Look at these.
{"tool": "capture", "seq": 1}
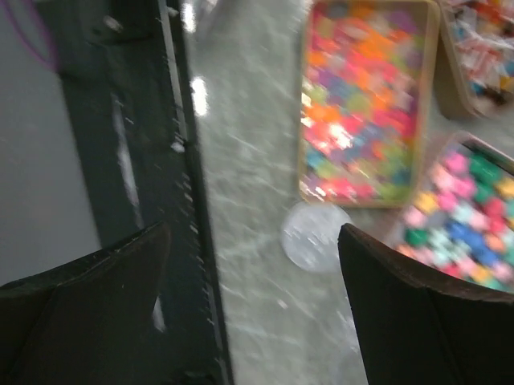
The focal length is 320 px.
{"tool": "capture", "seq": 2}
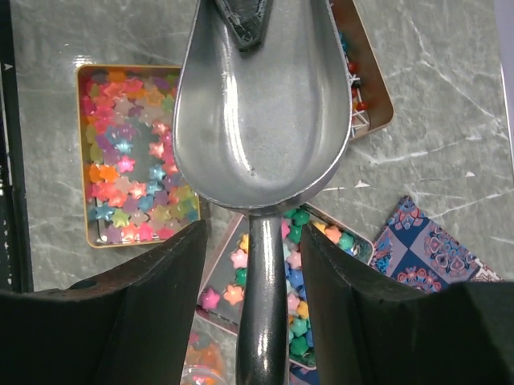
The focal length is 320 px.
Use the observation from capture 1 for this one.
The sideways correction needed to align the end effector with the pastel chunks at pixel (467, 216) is 0.231 metres to the right.
